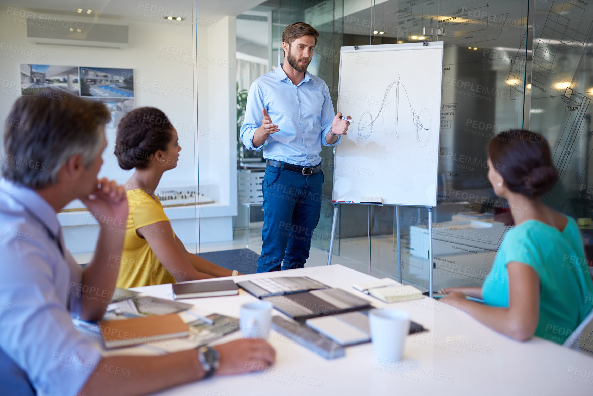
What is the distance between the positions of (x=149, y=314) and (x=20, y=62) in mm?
3216

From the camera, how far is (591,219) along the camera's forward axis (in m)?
2.62

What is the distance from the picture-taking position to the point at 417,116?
3.09 meters

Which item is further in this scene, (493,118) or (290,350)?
(493,118)

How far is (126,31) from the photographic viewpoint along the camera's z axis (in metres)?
3.73

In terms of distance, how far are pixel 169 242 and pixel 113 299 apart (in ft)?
0.99

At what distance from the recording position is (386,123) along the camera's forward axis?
3.17 meters

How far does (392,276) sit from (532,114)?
179 cm

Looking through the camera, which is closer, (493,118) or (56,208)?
(56,208)

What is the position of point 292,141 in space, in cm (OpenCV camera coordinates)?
(-3, -37, 291)

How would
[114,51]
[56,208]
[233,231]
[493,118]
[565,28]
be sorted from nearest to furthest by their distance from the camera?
[56,208] → [565,28] → [493,118] → [114,51] → [233,231]

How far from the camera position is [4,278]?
0.77 metres

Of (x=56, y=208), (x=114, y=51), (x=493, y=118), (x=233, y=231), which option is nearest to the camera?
(x=56, y=208)

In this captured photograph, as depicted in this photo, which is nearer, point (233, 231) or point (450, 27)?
point (450, 27)

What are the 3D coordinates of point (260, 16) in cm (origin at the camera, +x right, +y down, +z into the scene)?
(-42, -211, 518)

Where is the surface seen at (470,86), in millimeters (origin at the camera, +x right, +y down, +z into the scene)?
(1285, -822, 3291)

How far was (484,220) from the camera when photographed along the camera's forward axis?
324 cm

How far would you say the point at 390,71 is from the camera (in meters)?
3.19

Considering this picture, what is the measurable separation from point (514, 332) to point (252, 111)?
226 cm

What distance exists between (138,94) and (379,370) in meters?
3.48

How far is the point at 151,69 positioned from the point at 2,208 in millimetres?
3241

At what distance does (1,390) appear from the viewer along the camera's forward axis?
0.82 m

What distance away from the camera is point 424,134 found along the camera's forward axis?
3.07 m
